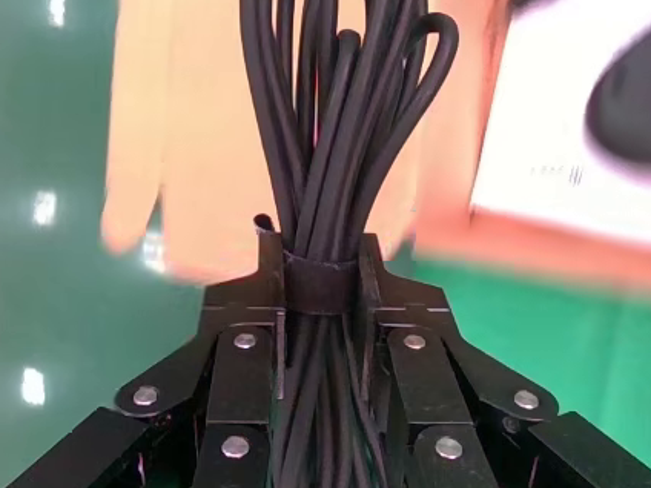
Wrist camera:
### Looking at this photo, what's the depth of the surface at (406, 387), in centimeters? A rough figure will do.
11 cm

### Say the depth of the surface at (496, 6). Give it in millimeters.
315 mm

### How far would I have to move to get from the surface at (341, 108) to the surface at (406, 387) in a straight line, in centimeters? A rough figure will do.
6 cm

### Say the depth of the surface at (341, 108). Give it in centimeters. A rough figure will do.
14 cm

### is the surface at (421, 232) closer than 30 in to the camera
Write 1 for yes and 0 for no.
1

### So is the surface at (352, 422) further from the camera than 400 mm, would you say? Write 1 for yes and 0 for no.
0

